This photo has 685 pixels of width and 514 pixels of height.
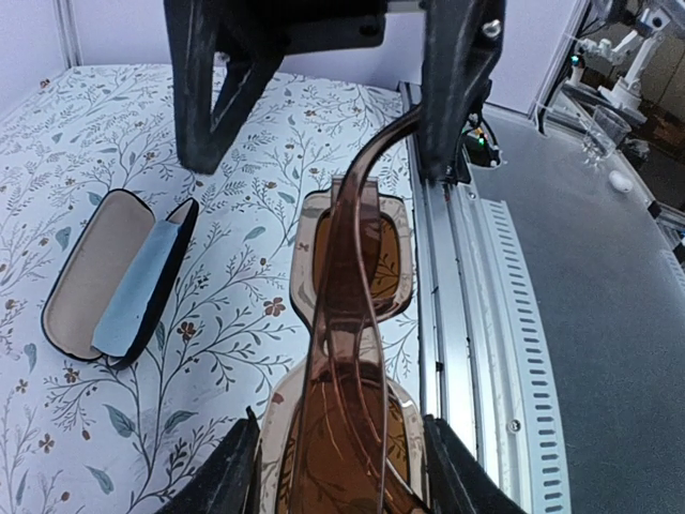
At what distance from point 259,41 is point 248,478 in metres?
0.156

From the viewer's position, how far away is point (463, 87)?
80 mm

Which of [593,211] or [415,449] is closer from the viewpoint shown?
[415,449]

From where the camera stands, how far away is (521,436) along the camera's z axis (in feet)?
0.780

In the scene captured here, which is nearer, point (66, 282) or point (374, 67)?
point (66, 282)

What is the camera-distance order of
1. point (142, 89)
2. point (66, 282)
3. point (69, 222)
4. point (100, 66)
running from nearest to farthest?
point (66, 282) → point (69, 222) → point (142, 89) → point (100, 66)

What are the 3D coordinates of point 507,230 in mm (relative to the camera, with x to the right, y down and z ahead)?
(197, -25, 396)

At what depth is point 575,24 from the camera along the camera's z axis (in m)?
0.483

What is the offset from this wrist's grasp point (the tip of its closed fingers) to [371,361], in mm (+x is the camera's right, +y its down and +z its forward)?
(9, -22, 3)

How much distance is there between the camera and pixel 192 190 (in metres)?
0.367

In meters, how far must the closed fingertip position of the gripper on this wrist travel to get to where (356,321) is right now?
0.034

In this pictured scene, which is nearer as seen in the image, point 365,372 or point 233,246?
point 365,372

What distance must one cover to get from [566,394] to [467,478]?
28.1 cm

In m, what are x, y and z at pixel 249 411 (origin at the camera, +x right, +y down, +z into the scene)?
(-0.062, 0.110, 0.231)

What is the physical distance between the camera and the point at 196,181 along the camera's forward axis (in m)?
0.376

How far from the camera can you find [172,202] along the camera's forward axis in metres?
0.351

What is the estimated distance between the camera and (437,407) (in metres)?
0.251

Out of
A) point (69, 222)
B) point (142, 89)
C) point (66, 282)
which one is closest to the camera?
point (66, 282)

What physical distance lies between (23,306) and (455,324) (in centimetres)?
39.1

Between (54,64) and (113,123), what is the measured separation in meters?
0.391

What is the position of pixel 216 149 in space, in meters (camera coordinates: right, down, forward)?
(-0.043, -0.036, 0.119)

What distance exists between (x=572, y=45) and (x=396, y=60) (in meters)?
0.346

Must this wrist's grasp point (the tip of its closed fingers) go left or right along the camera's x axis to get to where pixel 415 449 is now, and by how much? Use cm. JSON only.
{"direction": "right", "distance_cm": 1.8}

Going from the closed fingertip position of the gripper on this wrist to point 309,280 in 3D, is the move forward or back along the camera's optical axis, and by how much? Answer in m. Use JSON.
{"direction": "forward", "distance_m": 0.031}

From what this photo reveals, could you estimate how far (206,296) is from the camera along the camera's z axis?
287 mm

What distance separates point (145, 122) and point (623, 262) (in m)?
0.700

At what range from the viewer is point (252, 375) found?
249mm
